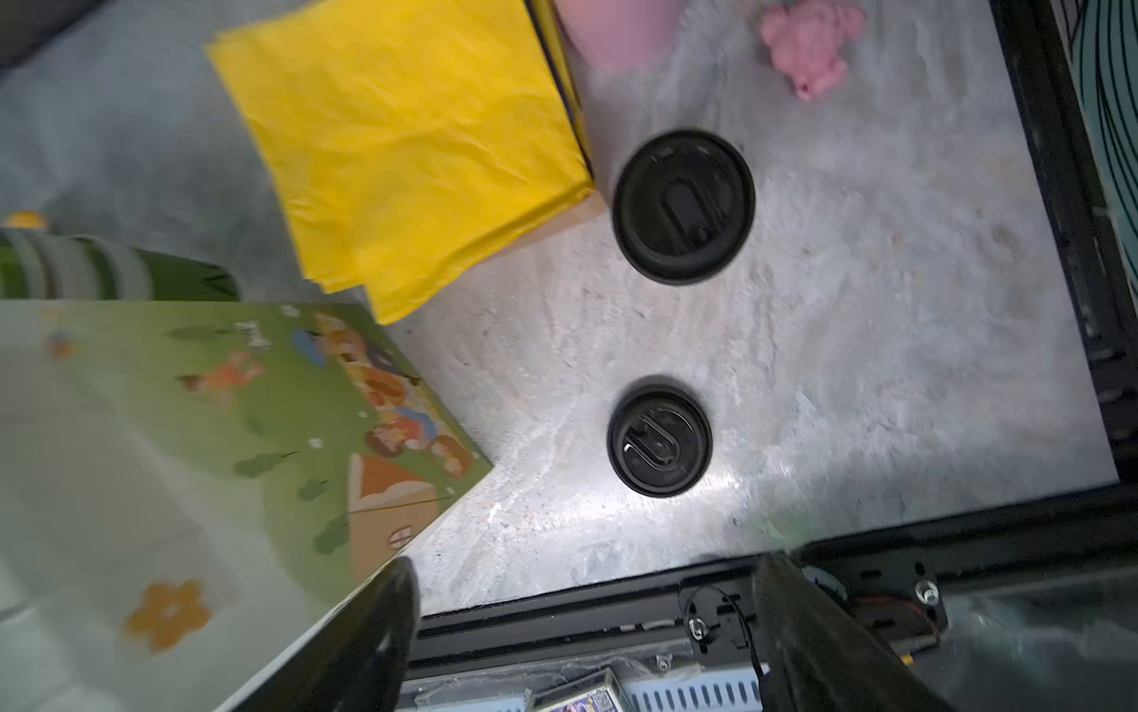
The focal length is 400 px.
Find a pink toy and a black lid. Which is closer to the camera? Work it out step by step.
Pink toy: at (804, 31), depth ≈ 27.8 cm
Black lid: at (685, 188), depth ≈ 24.0 cm
Comparison: 24.0 < 27.8
Closer to the camera: black lid
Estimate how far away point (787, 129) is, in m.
0.32
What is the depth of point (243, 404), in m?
0.25
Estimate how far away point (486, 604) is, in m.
0.41
